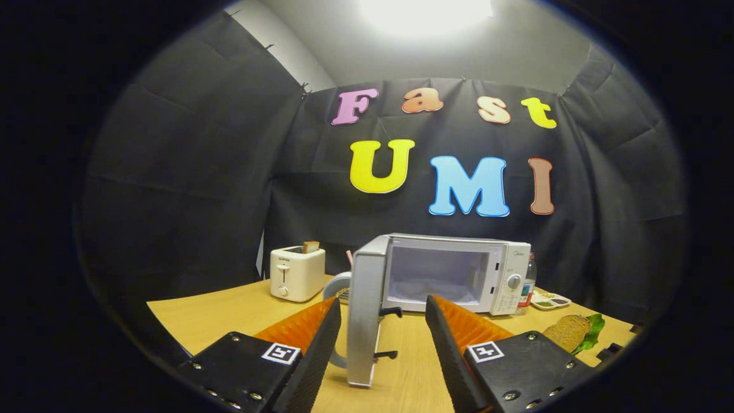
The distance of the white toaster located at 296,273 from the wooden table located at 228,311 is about 233 mm.
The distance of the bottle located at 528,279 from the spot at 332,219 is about 830 mm.
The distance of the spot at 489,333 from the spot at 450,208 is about 779 mm.
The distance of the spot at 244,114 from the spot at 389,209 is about 914 mm.
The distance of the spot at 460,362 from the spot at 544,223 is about 948 mm.
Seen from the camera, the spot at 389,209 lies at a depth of 882 mm.
